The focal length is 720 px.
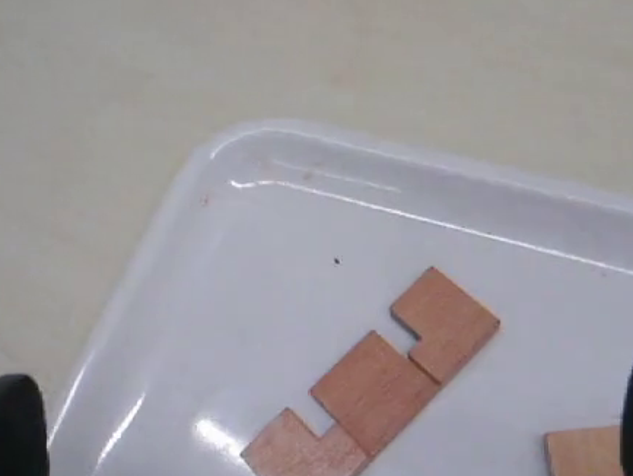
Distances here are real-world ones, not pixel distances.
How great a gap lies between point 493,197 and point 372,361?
6.3 cm

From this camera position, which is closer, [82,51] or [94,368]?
[94,368]

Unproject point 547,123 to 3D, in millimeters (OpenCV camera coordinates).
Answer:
(75, -37, 237)

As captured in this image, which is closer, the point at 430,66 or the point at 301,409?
the point at 301,409

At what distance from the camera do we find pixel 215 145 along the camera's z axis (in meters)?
0.25

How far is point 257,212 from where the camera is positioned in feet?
0.77

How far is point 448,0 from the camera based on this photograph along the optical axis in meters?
0.27

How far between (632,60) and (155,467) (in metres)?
0.20

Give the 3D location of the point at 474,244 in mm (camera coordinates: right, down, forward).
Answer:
(48, 2, 219)

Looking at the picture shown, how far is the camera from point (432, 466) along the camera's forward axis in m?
0.19

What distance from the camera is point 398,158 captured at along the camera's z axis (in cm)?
23.1

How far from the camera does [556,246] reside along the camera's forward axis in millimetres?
214

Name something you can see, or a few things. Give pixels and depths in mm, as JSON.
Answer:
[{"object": "tray", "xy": [266, 164], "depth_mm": 241}, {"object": "sticks", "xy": [374, 393], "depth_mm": 200}]

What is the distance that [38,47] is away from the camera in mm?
289

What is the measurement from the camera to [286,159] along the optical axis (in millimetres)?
240

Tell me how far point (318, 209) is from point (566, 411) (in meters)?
0.10

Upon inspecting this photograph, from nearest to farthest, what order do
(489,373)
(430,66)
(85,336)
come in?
1. (489,373)
2. (85,336)
3. (430,66)

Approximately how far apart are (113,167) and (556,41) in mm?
161
